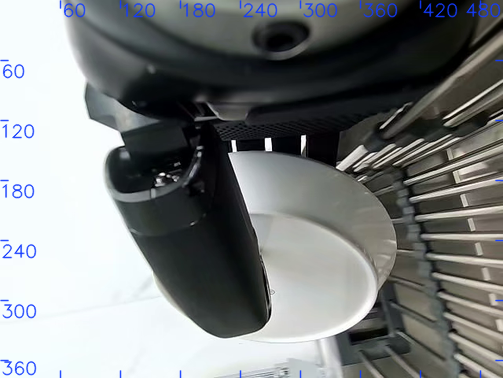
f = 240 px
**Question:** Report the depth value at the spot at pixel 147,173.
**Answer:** Approx. 6.2 cm.

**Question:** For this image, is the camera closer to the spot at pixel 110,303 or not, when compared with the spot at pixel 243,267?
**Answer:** No.

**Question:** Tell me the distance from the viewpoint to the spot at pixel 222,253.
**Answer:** Approx. 6.7 cm.

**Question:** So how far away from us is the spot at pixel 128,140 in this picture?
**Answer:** Approx. 5.7 cm.

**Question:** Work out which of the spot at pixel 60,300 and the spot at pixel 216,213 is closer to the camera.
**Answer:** The spot at pixel 216,213.

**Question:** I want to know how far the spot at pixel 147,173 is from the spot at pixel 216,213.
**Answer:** Approx. 2.1 cm.

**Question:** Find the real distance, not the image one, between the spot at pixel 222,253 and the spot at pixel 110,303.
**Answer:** Approx. 48.5 cm.

